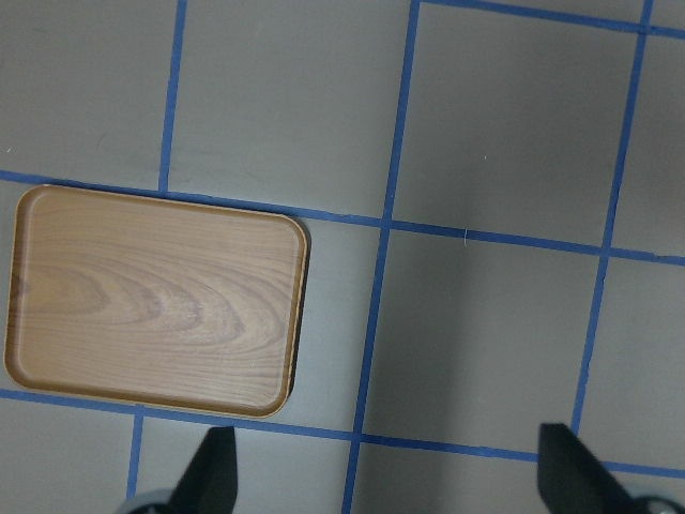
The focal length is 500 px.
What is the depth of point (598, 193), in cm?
53.7
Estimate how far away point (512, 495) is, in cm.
56.0
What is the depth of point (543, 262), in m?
0.541
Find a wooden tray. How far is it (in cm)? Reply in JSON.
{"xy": [148, 300], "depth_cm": 53.7}
